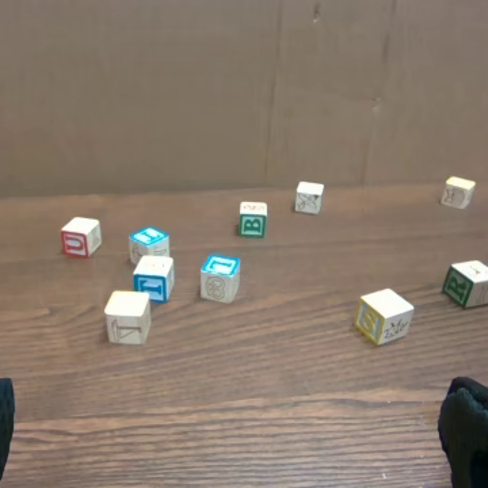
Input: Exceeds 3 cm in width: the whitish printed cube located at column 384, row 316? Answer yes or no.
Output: Yes.
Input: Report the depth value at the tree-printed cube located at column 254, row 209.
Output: 49.9 cm.
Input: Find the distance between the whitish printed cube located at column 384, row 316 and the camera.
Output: 33.9 cm.
